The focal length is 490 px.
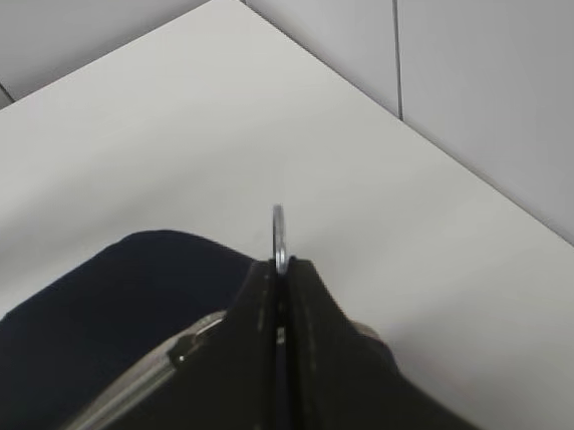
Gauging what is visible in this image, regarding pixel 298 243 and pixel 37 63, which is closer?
pixel 298 243

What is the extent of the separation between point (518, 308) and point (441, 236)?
7.9 centimetres

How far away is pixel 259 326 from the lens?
0.088 m

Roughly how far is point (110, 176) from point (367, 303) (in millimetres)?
336

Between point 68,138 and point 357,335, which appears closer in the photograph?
point 357,335

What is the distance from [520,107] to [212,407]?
34.7 centimetres

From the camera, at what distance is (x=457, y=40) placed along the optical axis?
1.210ft

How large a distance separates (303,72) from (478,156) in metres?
0.255

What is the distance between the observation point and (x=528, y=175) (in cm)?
37.9

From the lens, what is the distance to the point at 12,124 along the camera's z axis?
2.255 feet

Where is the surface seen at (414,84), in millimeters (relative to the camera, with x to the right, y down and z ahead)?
(119, -121, 453)

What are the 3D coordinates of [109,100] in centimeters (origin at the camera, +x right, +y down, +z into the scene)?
(-24.0, -15.5, 66.4)

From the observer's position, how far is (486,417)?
0.308m

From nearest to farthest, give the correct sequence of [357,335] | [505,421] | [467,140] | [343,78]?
[357,335]
[505,421]
[467,140]
[343,78]

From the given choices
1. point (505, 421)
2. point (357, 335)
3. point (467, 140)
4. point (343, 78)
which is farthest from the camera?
point (343, 78)

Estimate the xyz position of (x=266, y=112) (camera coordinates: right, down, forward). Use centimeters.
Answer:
(-2.4, -11.8, 56.1)

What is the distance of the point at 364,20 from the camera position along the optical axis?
1.557 ft

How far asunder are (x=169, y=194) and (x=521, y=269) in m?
0.336

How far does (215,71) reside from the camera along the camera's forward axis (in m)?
0.645

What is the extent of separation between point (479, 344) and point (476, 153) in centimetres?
16.7

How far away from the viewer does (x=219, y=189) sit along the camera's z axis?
0.500m

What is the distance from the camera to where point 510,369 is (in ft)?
1.061

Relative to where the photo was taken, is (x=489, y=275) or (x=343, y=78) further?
(x=343, y=78)
